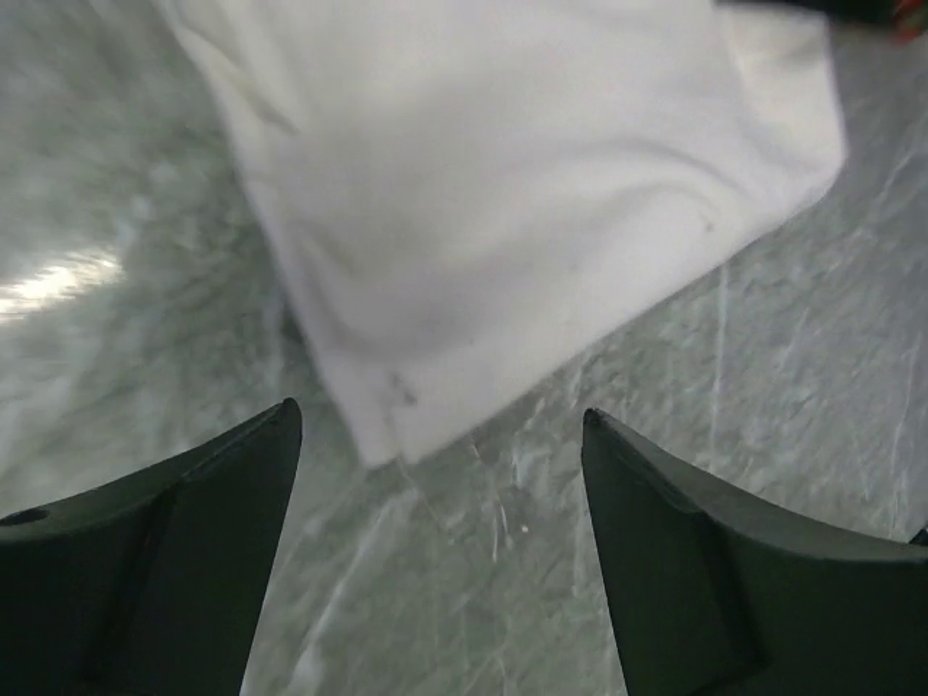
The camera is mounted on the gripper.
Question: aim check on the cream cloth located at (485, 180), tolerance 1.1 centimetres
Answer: no

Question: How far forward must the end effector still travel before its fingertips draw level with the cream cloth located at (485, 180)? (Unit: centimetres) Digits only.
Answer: 14.1

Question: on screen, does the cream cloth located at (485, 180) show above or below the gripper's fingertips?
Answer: above

